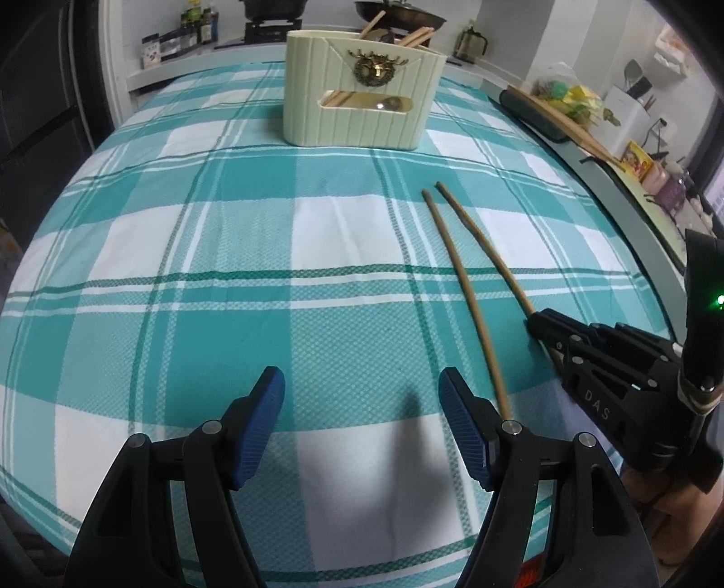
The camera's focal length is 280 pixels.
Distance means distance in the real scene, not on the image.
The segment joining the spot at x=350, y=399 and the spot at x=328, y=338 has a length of 3.7 cm.
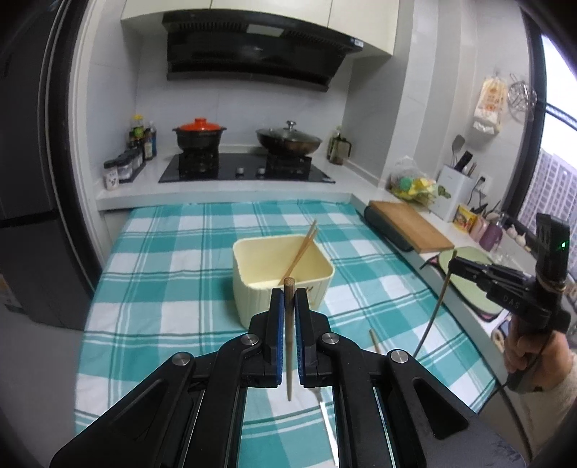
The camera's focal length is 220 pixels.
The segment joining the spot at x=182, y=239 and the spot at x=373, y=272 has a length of 53.7 cm.
